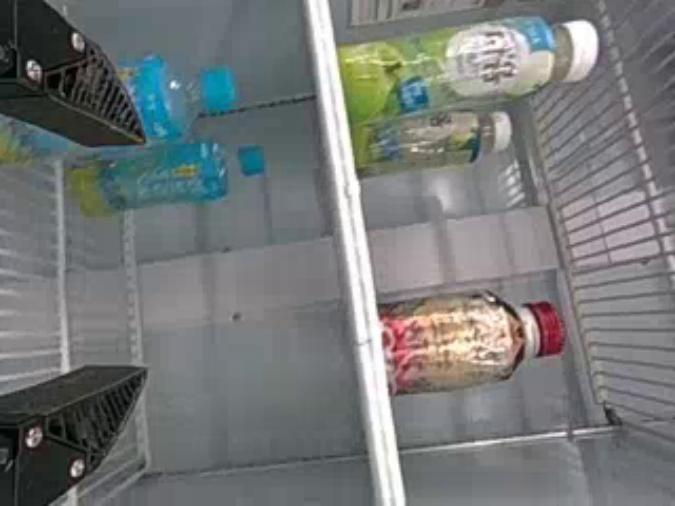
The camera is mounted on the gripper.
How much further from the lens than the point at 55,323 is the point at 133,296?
Close to 17.6 centimetres.

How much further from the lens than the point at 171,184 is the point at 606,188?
Close to 12.3 centimetres.

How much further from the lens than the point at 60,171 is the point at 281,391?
Close to 15.6 centimetres.

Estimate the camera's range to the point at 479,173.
64.5 centimetres, roughly.

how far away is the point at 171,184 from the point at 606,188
About 51.7 centimetres apart.

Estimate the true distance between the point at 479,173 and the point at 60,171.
The distance is about 51.8 centimetres.

